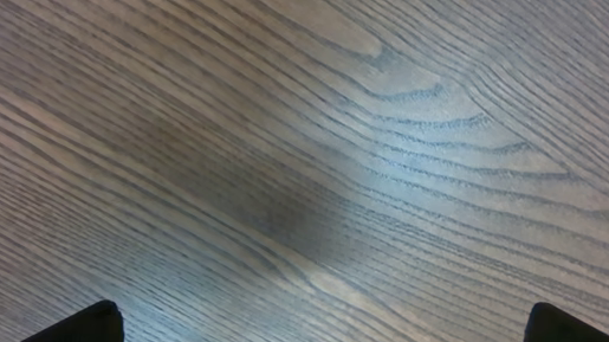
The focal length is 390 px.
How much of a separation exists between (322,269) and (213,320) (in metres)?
0.070

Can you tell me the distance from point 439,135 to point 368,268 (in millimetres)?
86

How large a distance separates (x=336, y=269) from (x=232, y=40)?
0.453ft

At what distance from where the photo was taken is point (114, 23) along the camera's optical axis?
201mm

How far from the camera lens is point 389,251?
0.727 ft

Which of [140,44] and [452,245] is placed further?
[452,245]

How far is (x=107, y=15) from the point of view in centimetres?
20.1

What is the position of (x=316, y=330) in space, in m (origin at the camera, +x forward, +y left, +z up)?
(0.226, -0.007, -0.096)

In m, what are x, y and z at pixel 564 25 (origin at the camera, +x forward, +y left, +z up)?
(0.210, -0.145, 0.081)

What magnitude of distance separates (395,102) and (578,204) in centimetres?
12.9

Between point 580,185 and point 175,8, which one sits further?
point 580,185

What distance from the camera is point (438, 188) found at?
0.219m

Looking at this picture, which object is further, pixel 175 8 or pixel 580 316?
pixel 580 316

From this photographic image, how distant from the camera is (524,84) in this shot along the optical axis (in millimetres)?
213

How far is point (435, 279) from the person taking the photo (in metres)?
0.225

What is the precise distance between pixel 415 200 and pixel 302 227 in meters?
0.067

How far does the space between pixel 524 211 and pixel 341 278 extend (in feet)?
0.382

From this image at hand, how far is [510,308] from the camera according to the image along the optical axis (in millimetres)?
229

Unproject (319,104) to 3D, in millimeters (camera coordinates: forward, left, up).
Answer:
(210, -9, 36)

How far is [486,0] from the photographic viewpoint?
0.680ft

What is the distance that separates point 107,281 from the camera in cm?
21.7
